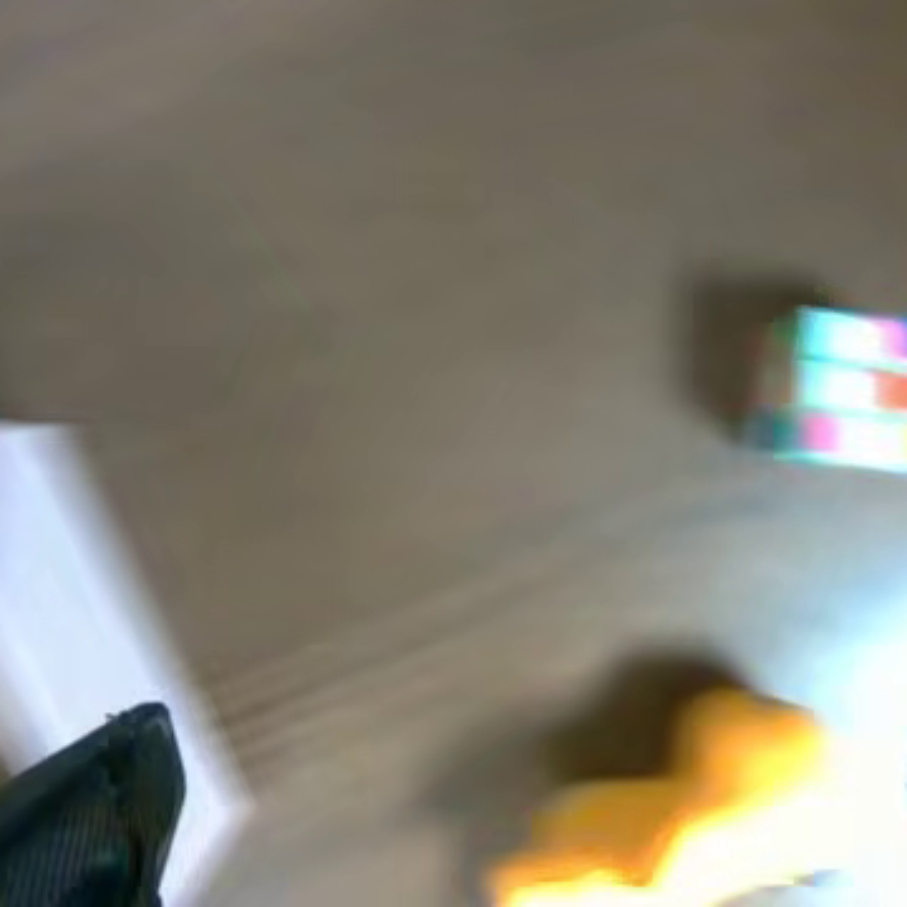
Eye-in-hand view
> If tape were laid horizontally from the left edge of the picture, which would it reach using less tape, the orange toy or the colour-tiled puzzle cube at column 865, row 379?
the orange toy
> If you counted objects on each side of the photo's vertical midline, which side's count, right or left, would leave out the orange toy?
left
> A curtain is raised over the photo from its bottom edge. Which of the orange toy or the colour-tiled puzzle cube at column 865, row 379 gets covered first?
the orange toy
> Quick one, camera's view: which side of the colour-tiled puzzle cube at column 865, row 379 is farther from the gripper, left or right?
right
